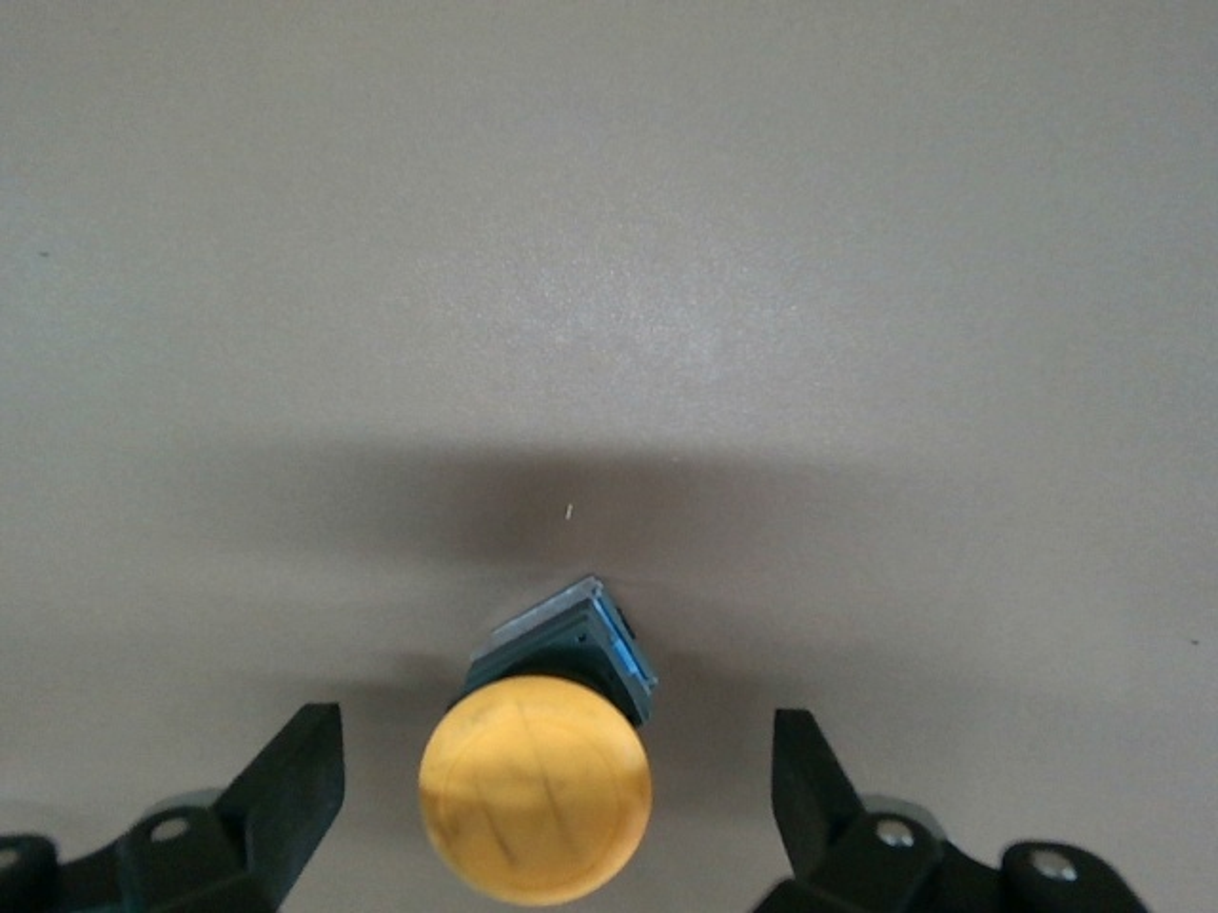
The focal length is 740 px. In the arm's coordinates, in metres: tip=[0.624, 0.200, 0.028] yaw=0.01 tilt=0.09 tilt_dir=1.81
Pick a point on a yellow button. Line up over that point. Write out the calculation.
Yellow button: at (537, 784)
Spot straight below the gripper: (565, 727)
Gap right in the image ~ 0.000 m
Gap up in the image ~ 0.009 m, ignoring height (the point only appears below the landing spot because of the viewpoint)
Image right, in the arm's axes = (cos(yaw), sin(yaw)) = (cos(0.01), sin(0.01)) = (1.000, 0.010)
Image up, in the arm's axes = (-sin(yaw), cos(yaw)) = (-0.010, 1.000)
Move = gap right * image right + gap up * image up = 0.000 * (1.000, 0.010) + 0.009 * (-0.010, 1.000) = (0.000, 0.009) m
New position = tip + move = (0.624, 0.200) + (0.000, 0.009) = (0.624, 0.209) m
Length of the move = sqrt(0.000**2 + 0.009**2) = 0.009 m
Lined up before moving (within 0.02 m)? 0.009 < 0.02, so yes
